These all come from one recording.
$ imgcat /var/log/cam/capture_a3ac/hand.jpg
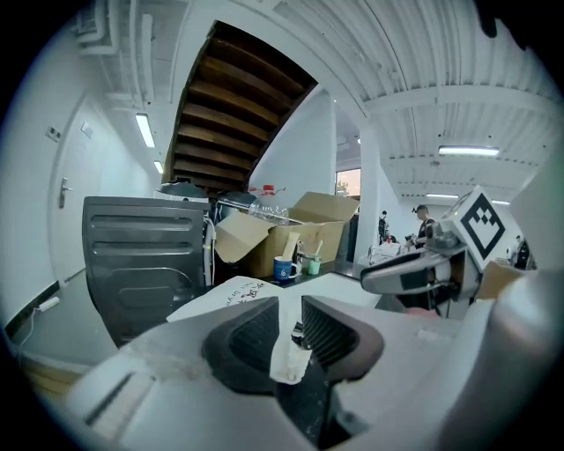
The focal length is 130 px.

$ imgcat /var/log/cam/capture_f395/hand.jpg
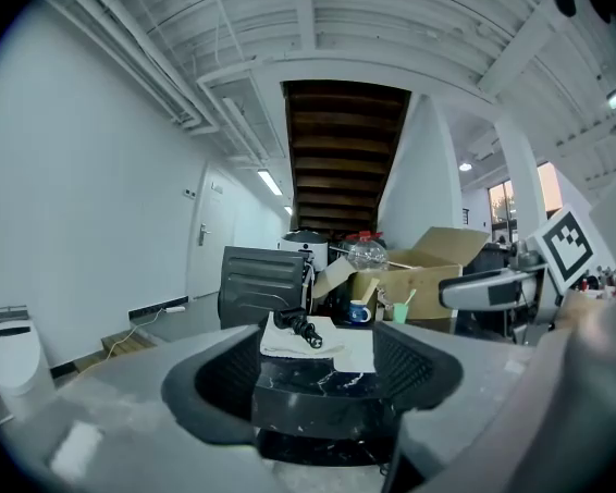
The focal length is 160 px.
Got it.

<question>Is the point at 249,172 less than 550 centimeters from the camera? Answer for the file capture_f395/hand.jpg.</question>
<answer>Yes</answer>
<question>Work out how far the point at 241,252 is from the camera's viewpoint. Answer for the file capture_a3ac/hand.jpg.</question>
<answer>Approximately 48 centimeters.</answer>
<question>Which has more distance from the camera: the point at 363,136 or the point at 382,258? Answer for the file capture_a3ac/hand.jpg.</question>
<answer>That's the point at 363,136.</answer>
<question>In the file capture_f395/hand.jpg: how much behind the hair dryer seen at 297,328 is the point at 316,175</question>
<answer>The gap is 160 centimeters.</answer>
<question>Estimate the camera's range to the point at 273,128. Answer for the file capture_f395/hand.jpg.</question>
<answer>Roughly 176 centimeters from the viewpoint.</answer>
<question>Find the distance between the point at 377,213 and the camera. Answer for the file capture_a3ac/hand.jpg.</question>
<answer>153 centimeters or so.</answer>
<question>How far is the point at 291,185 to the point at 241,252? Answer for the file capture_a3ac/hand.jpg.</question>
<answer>Around 124 centimeters.</answer>
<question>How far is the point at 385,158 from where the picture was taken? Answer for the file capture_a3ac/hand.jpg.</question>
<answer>I'd say 241 centimeters.</answer>
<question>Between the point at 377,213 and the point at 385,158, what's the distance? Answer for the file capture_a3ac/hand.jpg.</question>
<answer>I get 198 centimeters.</answer>
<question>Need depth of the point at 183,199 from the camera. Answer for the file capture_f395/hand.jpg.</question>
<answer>182 centimeters or so.</answer>
